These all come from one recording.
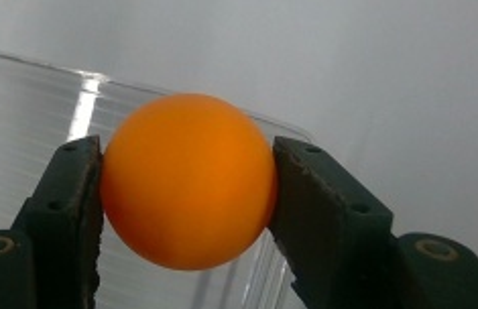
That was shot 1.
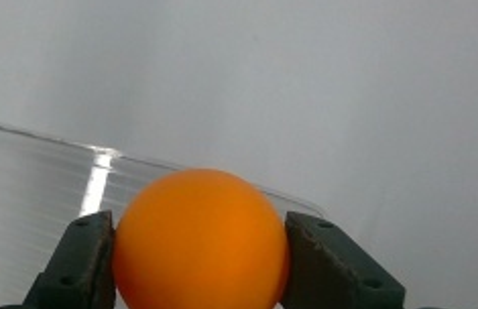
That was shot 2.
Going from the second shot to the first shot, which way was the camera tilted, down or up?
down
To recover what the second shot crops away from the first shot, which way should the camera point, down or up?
down
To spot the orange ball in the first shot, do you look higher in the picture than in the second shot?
yes
